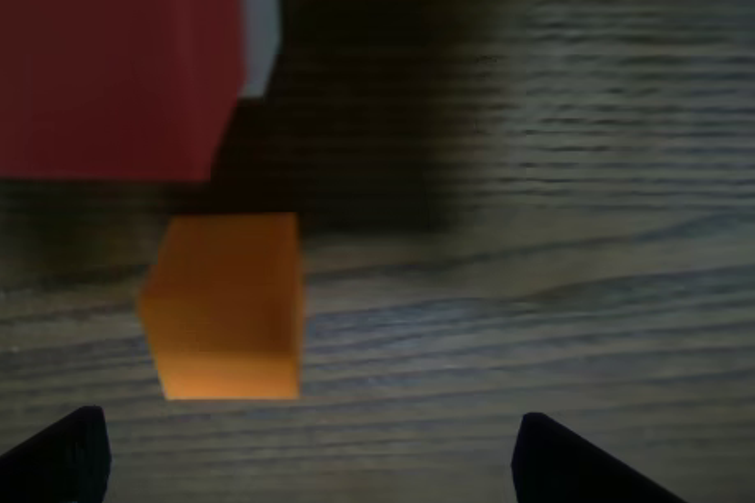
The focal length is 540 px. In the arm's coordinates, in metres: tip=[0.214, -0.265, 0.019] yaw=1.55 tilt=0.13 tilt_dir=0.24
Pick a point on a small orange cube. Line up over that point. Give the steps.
Small orange cube: at (226, 308)
Going straight down, the gripper lands at: (309, 321)
Error right in the image ≈ -0.014 m
Error up in the image ≈ 0.026 m
Image right, in the arm's axes = (cos(yaw), sin(yaw)) = (cos(1.55), sin(1.55)) = (0.021, 1.000)
Image up, in the arm's axes = (-sin(yaw), cos(yaw)) = (-1.000, 0.021)
Move = error right × image right + error up × image up = -0.014 × (0.021, 1.000) + 0.026 × (-1.000, 0.021) = (-0.026, -0.013) m
New position = tip + move = (0.214, -0.265) + (-0.026, -0.013) = (0.188, -0.278) m
Distance to move = √((-0.026)² + (-0.013)²) = 0.029 m
Lined up already (within 0.02 m)? 0.029 ≥ 0.02, so no
